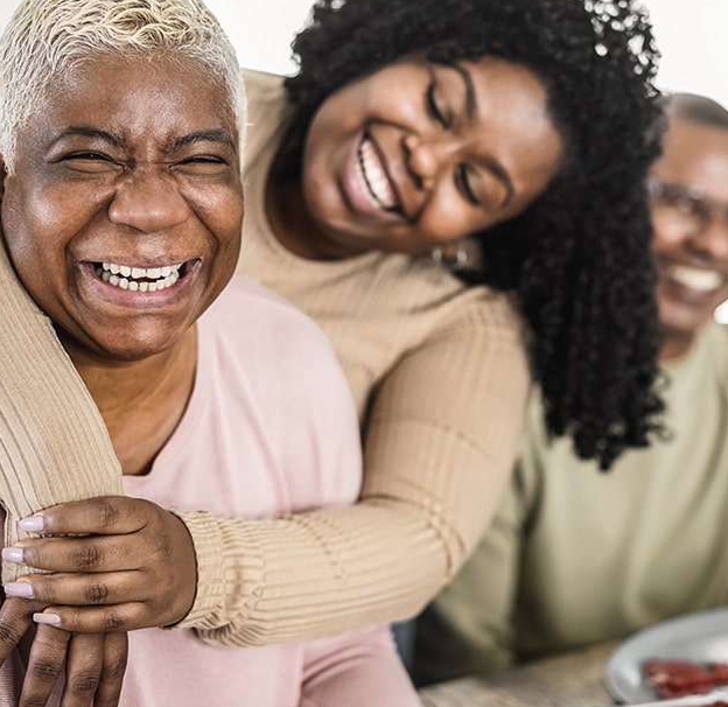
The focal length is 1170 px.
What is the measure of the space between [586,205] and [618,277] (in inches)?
3.9

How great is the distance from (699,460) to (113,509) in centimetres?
109

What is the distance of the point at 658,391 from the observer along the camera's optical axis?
1624mm

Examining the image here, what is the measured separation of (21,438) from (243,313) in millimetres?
314

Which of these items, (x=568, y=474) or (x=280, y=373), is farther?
(x=568, y=474)

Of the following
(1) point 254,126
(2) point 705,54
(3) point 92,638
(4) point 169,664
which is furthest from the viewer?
(2) point 705,54

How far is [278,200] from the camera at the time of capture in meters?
1.33

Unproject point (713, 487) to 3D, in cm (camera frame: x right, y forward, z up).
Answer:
(50, 169, -19)

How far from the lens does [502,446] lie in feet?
4.38

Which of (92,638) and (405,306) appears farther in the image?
(405,306)

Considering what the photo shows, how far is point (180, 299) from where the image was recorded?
845 millimetres

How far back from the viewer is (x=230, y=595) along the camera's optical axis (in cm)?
95

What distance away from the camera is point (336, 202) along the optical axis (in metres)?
1.25

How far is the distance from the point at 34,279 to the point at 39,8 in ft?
0.62

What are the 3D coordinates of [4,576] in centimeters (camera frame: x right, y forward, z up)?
(-25, 82, -16)

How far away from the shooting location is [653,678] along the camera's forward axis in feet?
4.24

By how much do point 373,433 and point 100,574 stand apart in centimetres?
53

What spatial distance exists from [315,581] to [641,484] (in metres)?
0.77

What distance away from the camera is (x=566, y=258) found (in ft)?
4.63

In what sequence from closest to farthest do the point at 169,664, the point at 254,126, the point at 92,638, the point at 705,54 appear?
the point at 92,638 → the point at 169,664 → the point at 254,126 → the point at 705,54

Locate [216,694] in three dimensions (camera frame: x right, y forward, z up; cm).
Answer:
(-13, 101, -30)

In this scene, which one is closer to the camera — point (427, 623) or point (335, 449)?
point (335, 449)

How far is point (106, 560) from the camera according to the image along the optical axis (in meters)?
0.81
